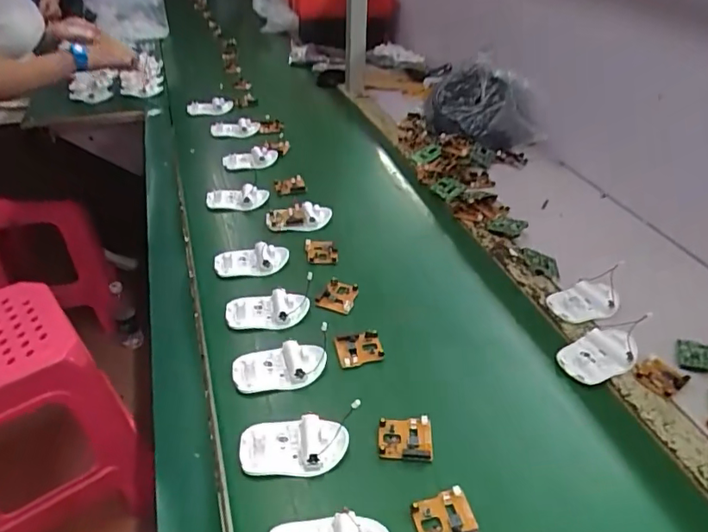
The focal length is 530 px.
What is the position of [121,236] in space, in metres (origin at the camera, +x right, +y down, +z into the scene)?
(-0.715, -0.091, 1.637)

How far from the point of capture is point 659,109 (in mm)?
1017

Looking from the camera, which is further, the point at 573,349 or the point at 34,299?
the point at 34,299

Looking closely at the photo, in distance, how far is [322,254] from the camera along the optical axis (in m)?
0.762

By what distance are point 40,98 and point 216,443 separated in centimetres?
125.3

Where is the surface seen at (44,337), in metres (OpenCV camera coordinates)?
(-0.595, 0.137, 1.025)

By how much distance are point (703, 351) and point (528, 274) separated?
219 millimetres

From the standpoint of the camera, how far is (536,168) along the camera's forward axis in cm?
103.4

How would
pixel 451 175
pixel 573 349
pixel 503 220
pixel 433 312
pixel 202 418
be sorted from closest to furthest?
pixel 202 418 → pixel 573 349 → pixel 433 312 → pixel 503 220 → pixel 451 175

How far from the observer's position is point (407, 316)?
0.666m

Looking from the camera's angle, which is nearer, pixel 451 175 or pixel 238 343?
pixel 238 343

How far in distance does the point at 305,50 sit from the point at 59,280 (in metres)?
0.978

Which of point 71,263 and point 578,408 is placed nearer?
point 578,408

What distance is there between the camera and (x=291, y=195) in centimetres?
89.2

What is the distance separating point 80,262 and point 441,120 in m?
1.165

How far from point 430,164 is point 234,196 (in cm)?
35.8

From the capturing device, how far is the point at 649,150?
1107mm

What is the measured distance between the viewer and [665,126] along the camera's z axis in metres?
1.057

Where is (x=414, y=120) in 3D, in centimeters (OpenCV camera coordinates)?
(12.6, -30.3, 111.4)

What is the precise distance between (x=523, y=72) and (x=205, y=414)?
0.764 metres

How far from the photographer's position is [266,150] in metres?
0.999

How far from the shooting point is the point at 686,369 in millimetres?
600

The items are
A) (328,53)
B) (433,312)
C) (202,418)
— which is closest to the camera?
(202,418)
